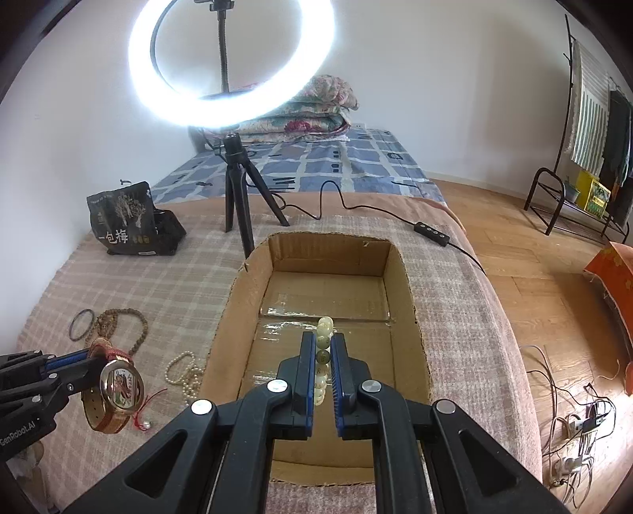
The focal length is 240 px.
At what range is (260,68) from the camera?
1.05m

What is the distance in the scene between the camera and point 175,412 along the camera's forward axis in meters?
0.19

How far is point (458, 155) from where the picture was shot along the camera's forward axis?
52.10 inches

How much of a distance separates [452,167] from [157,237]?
5.704ft

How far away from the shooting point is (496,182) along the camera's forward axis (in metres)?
1.38

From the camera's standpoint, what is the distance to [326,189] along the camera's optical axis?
0.58m

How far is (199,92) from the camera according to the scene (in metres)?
0.88

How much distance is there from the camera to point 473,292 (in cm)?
30.1

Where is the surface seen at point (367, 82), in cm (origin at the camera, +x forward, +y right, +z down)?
(110.4, 29.2, -115.3)

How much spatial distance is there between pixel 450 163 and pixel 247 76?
1.45 m

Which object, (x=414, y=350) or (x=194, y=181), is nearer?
(x=414, y=350)

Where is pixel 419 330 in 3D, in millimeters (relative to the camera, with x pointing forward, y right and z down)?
(196, 88, 48)

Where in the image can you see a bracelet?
(323, 351)

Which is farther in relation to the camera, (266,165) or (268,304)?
(266,165)

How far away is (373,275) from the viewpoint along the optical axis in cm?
32.5

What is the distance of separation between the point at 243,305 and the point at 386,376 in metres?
0.17

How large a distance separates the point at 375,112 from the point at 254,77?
787 millimetres

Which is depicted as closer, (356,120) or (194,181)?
(194,181)
